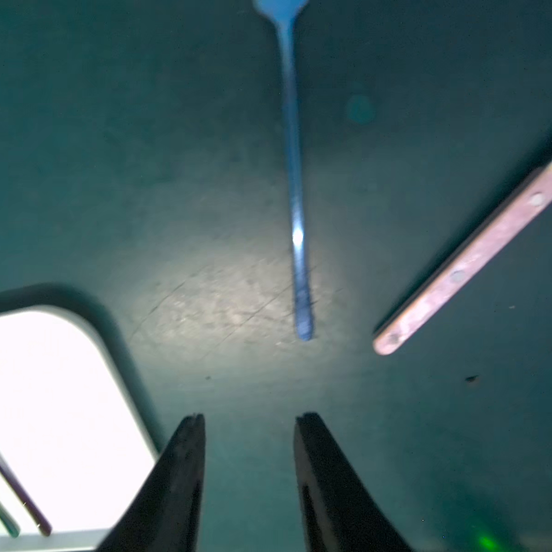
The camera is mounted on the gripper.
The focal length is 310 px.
Prompt: Where's the pale pinkish handle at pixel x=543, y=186 relative to the claw, left or right?
Response: right

Prompt: what depth is the pale pinkish handle at
Give it in cm.
Response: 14.2 cm

Prompt: If I want the jaws centered on the pale pinkish handle vertically in the wrist view, how far up or down do I go? Give it in cm.
Response: up 5.6 cm

